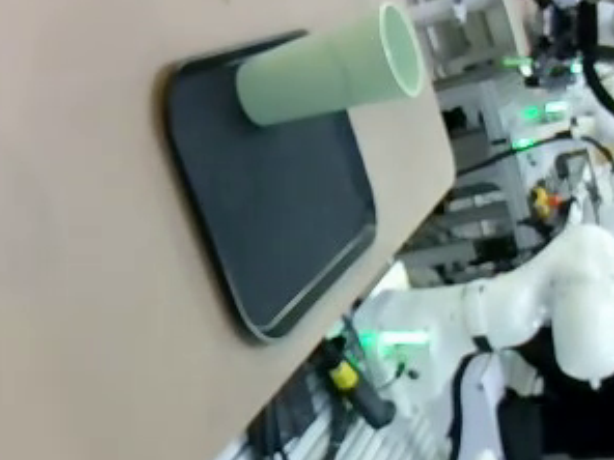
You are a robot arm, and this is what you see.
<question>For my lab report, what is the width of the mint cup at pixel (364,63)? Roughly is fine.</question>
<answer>Something like 7 centimetres.</answer>
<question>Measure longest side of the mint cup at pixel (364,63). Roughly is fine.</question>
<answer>My estimate is 18 centimetres.</answer>
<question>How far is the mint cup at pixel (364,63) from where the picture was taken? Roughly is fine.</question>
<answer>62 centimetres.</answer>
